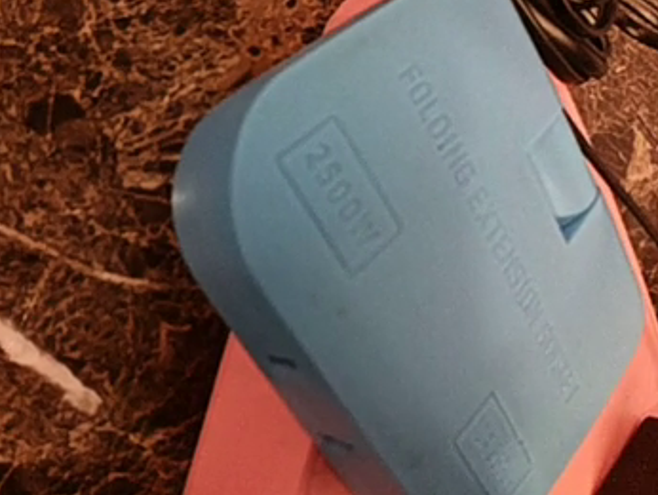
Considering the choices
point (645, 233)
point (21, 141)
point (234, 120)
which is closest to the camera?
point (234, 120)

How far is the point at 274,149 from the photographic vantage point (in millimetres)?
60

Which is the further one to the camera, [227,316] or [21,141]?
[21,141]

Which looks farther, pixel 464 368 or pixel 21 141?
pixel 21 141

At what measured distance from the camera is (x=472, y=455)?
0.245 feet

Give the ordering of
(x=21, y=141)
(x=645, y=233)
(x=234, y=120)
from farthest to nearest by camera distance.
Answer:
(x=645, y=233) > (x=21, y=141) > (x=234, y=120)

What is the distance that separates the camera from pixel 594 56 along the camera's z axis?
10.0 cm

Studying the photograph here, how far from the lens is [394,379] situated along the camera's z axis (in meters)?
0.068

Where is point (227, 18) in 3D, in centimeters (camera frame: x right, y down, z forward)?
(-1.9, -4.2, 11.4)

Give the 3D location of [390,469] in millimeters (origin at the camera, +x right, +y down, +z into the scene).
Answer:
(7, 24, 68)

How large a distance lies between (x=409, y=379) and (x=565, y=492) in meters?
0.063

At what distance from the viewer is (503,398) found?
0.254 feet

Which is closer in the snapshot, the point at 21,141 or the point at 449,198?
the point at 449,198

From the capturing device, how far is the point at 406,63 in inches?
2.74

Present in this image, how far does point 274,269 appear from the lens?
60 millimetres

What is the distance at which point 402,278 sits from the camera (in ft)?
0.225

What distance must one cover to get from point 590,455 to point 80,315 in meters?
0.098

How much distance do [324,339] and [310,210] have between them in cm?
1.3

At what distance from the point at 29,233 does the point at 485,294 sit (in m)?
0.075

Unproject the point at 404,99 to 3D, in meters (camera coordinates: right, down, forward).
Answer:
(0.008, -0.016, 0.069)

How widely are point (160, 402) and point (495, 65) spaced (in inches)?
3.26

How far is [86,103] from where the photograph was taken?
0.105 meters

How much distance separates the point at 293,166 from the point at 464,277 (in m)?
0.025
